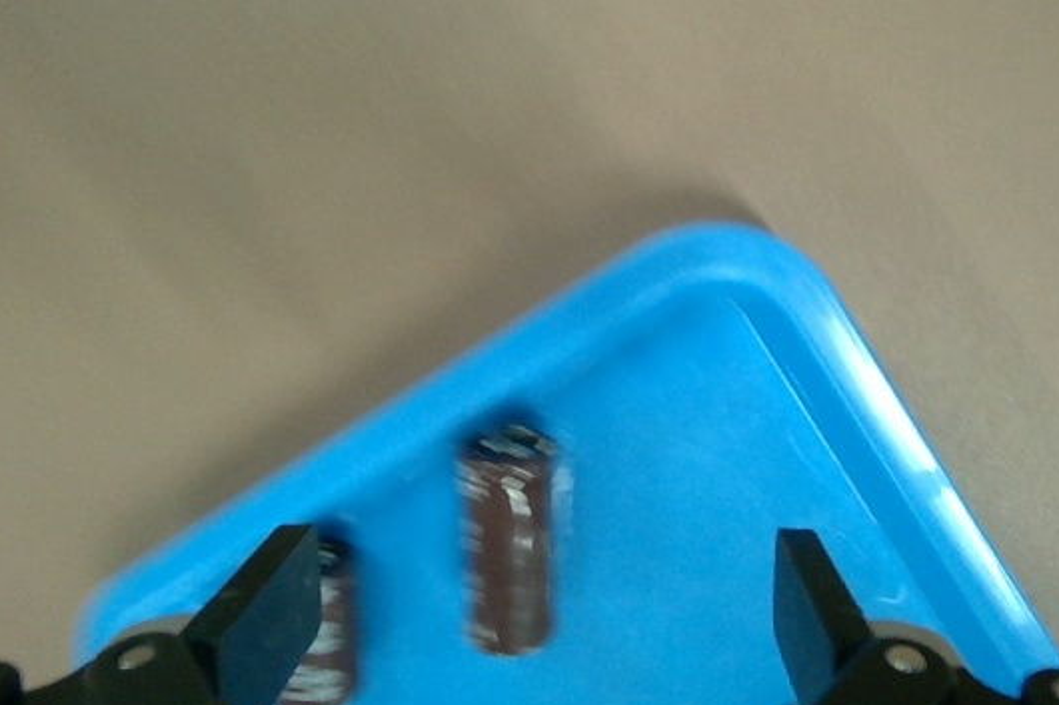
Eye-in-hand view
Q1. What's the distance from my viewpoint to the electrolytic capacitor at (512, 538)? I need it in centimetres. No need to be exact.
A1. 22 cm

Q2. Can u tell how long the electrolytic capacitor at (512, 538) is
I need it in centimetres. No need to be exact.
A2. 7 cm

